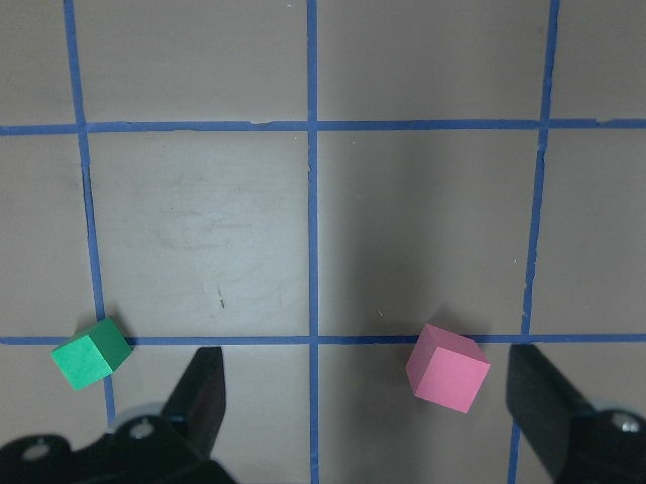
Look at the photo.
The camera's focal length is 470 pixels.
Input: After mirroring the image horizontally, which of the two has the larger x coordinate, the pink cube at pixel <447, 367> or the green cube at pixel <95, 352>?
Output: The green cube
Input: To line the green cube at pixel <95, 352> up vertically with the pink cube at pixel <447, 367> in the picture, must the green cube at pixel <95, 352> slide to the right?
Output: Yes
